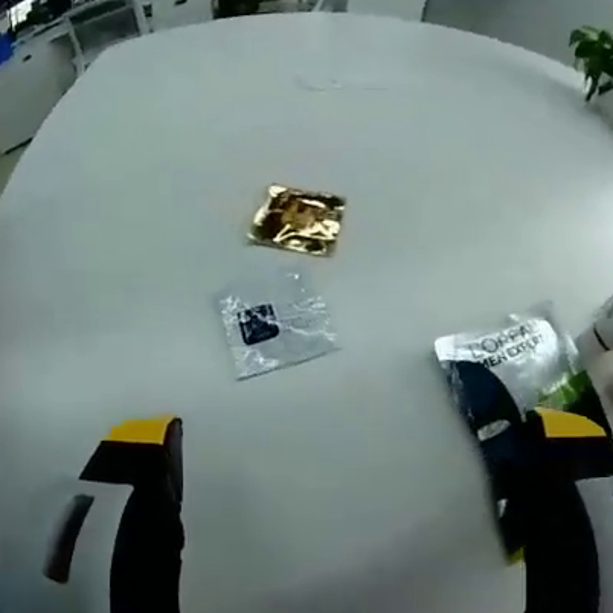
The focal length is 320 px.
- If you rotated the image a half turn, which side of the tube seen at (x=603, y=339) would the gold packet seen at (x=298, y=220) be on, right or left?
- Right
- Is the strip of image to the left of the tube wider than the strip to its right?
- Yes
